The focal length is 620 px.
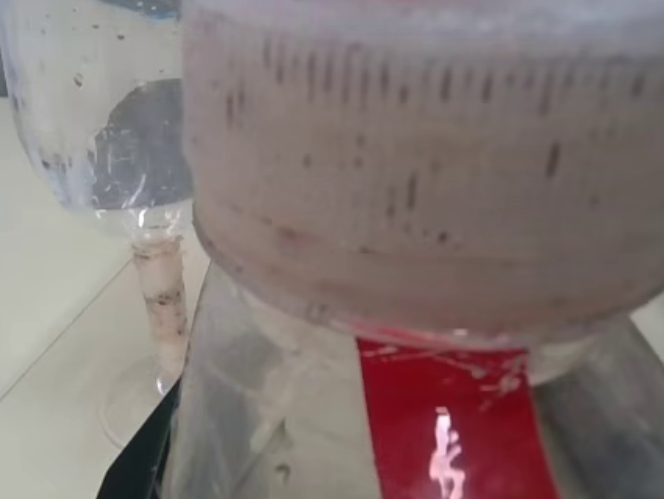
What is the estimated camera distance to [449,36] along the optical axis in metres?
0.056

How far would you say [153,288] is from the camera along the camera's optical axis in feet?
0.743

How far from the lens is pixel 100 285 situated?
1.271 ft

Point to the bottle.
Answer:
(447, 451)

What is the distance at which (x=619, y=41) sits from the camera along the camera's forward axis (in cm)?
6.6

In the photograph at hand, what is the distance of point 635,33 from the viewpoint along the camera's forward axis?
0.242 ft

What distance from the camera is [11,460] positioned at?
0.877 ft

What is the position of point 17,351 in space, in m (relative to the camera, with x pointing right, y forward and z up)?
(-0.171, 0.335, -0.055)

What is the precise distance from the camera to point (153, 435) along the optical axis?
0.072 m

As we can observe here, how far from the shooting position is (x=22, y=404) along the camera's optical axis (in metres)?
0.299
